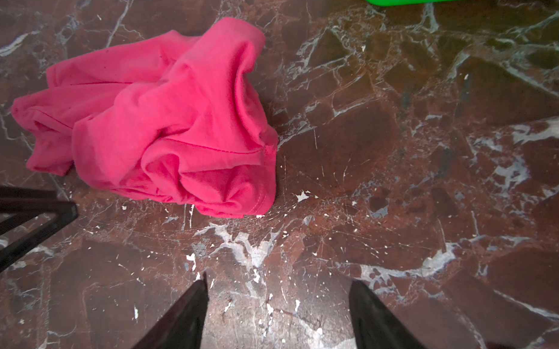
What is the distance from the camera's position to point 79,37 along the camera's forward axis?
0.296 meters

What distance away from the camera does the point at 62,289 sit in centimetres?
24.7

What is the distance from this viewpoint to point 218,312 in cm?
21.3

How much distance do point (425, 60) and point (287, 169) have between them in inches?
7.00

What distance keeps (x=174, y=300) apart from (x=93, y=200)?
160 mm

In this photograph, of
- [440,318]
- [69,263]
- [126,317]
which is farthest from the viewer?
[69,263]

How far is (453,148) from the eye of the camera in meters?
0.197

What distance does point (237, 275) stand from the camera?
0.215 m

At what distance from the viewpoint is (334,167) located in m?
0.212

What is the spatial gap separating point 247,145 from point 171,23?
0.241 m

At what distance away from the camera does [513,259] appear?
178 millimetres

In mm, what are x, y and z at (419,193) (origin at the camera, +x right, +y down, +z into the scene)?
(134, 17, 197)

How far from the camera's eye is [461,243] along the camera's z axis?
0.186 m

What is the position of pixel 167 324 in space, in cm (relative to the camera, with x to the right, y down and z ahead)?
(-3.7, 4.6, 6.7)

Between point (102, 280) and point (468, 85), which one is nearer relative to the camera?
point (468, 85)

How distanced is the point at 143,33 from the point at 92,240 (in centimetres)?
26.6

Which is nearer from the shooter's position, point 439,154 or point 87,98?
point 439,154

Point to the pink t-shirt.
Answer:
(156, 122)
